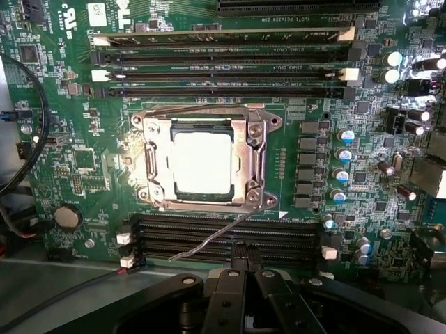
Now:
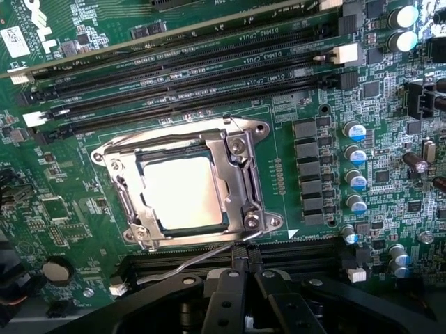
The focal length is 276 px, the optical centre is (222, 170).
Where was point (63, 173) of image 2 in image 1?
[101, 129]
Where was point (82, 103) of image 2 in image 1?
[138, 72]
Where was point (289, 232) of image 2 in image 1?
[280, 212]
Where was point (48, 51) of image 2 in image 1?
[121, 27]
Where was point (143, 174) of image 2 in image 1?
[173, 140]
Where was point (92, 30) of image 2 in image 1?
[162, 19]
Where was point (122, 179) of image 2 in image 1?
[153, 142]
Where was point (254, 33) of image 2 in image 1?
[285, 48]
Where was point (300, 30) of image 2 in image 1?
[319, 52]
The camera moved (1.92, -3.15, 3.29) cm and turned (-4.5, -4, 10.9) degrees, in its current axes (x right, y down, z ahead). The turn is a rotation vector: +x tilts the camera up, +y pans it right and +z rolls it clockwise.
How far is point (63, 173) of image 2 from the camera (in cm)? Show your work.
Match in image 1: (101, 129)
Lens distortion: small
With the camera's turn undone = (101, 129) rotated by (4.5, 4, -10.9) degrees = (115, 130)
Parallax in x = 115 - 63 = 52 px
Pixels from centre = 115 - 222 = -107 px
Depth = (focal length * move right - pixels from centre * move ahead) / parallax = (276 * 1.92 - (-107) * 3.29) / 52 = (529.92 - (-352.03)) / 52 = 881.95 / 52 = 17.0 cm
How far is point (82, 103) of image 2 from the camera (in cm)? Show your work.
Match in image 1: (138, 72)
Lens distortion: small
With the camera's turn undone = (138, 72) rotated by (4.5, 4, -10.9) degrees = (137, 66)
Parallax in x = 137 - 82 = 55 px
Pixels from centre = 137 - 222 = -85 px
Depth = (focal length * move right - pixels from centre * move ahead) / parallax = (276 * 1.92 - (-85) * 3.29) / 55 = (529.92 - (-279.65)) / 55 = 809.57 / 55 = 14.7 cm
